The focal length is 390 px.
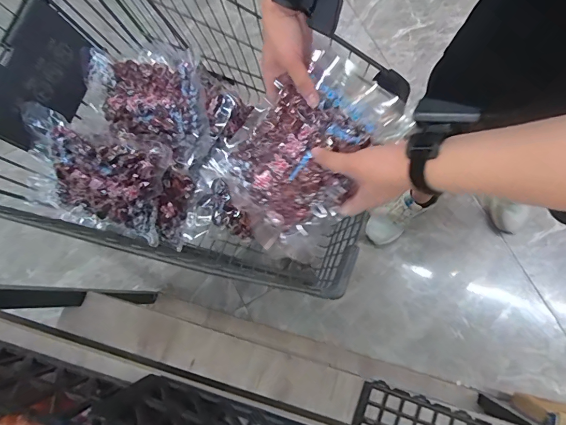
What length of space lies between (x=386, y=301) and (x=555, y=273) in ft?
1.821

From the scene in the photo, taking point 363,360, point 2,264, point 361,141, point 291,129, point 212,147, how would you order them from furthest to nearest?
point 2,264, point 363,360, point 212,147, point 291,129, point 361,141

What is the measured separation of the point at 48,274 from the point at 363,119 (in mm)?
1167

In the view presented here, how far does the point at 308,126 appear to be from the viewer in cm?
50.0

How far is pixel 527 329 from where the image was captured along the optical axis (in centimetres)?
115.7

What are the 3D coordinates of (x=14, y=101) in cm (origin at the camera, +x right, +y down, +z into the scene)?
(-42.8, -17.8, 67.1)

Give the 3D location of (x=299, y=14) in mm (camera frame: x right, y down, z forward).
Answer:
(21, -245, 487)

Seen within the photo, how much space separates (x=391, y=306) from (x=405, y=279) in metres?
0.094

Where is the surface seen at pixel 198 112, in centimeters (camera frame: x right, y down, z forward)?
(-15.5, -18.5, 74.9)

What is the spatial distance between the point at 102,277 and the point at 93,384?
3.140ft

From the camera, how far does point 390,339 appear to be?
1.139 meters

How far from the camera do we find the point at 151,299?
3.736 feet

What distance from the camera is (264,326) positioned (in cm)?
113.4

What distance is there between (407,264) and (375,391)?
537 millimetres

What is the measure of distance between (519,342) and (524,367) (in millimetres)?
71

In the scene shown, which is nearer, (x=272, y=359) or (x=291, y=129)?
(x=291, y=129)

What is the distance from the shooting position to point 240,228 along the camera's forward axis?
0.767 meters

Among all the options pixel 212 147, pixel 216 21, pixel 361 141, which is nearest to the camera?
pixel 361 141

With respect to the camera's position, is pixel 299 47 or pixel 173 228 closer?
pixel 299 47

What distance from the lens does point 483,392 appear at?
1.098 m

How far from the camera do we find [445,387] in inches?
42.75

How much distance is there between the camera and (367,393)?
72.6 centimetres

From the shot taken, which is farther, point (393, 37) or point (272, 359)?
point (393, 37)
